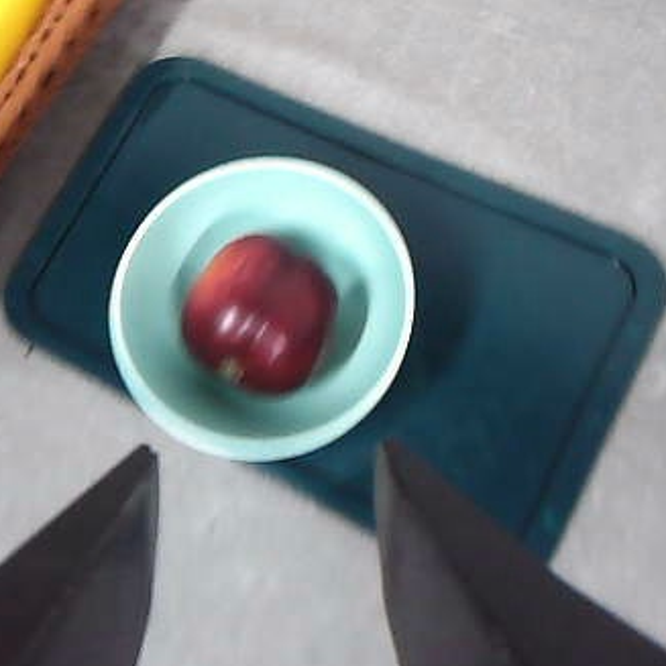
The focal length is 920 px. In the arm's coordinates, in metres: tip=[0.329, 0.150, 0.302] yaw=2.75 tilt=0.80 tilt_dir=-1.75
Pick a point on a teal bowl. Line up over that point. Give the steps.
Teal bowl: at (369, 345)
Spot straight below the gripper: (401, 594)
Offset right in the picture ≈ -0.005 m
Offset up in the picture ≈ 0.092 m
Picture right, in the arm's axes = (cos(yaw), sin(yaw)) = (cos(2.75), sin(2.75)) = (-0.924, 0.382)
Picture up, in the arm's axes = (-sin(yaw), cos(yaw)) = (-0.382, -0.924)
Move = offset right · picture right + offset up · picture up = -0.005 · (-0.924, 0.382) + 0.092 · (-0.382, -0.924) = (-0.031, -0.087) m
Goal = tip + move = (0.329, 0.150) + (-0.031, -0.087) = (0.298, 0.063) m
Length of the move = √((-0.031)² + (-0.087)²) = 0.092 m
Already lined up (within 0.02 m)? 0.092 ≥ 0.02, so no
